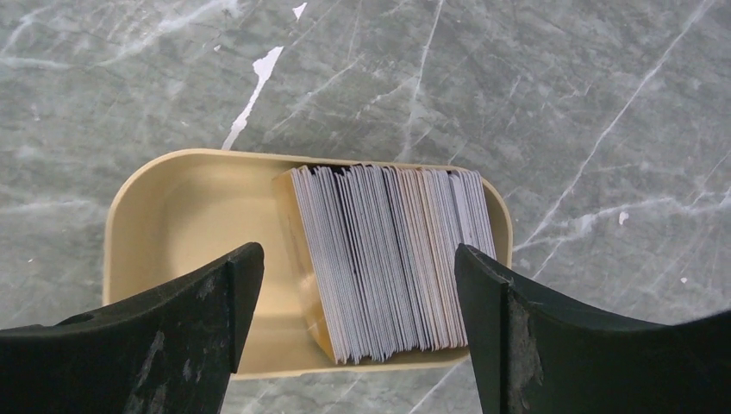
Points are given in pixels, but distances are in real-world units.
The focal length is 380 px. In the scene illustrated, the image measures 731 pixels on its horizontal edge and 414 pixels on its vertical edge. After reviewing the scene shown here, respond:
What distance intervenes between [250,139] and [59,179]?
0.095m

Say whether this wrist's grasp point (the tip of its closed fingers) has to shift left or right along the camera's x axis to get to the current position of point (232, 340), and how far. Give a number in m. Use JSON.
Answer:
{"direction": "left", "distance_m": 0.038}

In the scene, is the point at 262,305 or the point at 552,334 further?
the point at 262,305

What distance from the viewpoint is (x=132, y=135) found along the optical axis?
0.193 m

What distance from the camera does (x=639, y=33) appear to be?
0.270m

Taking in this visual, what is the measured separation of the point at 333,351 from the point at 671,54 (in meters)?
0.321

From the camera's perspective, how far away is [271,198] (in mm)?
207

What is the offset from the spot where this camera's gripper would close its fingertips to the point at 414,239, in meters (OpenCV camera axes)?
(0.025, -0.003, 0.020)

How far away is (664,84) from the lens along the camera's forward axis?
27.7 centimetres

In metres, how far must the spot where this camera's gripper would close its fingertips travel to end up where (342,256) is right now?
0.015

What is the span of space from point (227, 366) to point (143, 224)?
0.102m

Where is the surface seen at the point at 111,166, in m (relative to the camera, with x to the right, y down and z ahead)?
(-0.134, -0.020, 0.191)

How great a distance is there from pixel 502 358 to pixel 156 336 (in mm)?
81

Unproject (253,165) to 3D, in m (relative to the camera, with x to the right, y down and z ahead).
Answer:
(-0.060, -0.020, 0.190)

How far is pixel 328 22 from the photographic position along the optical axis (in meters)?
0.216

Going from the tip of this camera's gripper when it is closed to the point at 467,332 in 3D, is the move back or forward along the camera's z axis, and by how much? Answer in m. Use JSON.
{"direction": "back", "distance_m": 0.021}

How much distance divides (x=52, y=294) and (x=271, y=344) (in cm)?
11.2

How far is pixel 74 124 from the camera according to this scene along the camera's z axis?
0.611 ft

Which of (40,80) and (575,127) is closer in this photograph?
(40,80)

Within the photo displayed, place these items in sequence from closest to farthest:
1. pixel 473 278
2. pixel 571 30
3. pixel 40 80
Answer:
pixel 473 278 → pixel 40 80 → pixel 571 30

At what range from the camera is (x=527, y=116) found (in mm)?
249

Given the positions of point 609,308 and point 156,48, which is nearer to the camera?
point 156,48

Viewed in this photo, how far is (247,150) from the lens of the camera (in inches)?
8.15

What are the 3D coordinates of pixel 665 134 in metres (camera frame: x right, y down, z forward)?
(0.220, -0.053, 0.278)

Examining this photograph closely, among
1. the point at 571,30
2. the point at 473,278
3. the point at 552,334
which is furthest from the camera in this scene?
the point at 571,30

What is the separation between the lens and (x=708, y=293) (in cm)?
29.2

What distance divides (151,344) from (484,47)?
0.241 m
